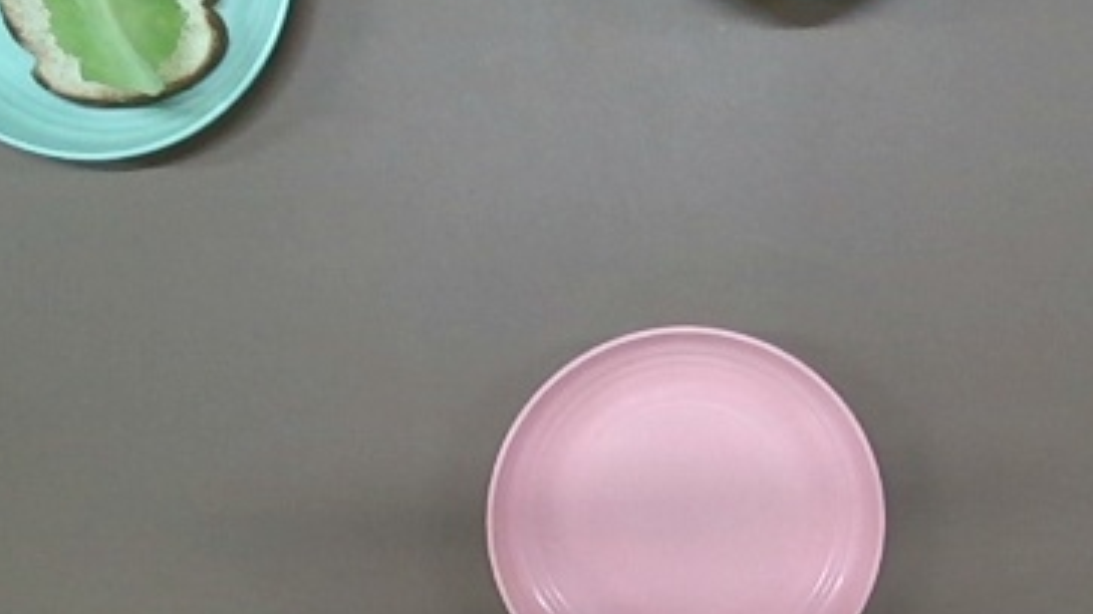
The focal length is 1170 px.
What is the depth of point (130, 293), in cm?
58.3
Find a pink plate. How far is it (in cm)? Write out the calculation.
Location: (681, 507)
Edges: (489, 522), (883, 522)
Apparent span = 883 - 489 = 394 px
Real span ≈ 19.6 cm
Distance = focal length * real span / apparent span = 1170 * 19.6 / 394 = 58.2 cm
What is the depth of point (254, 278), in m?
0.584
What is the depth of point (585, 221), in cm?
58.6
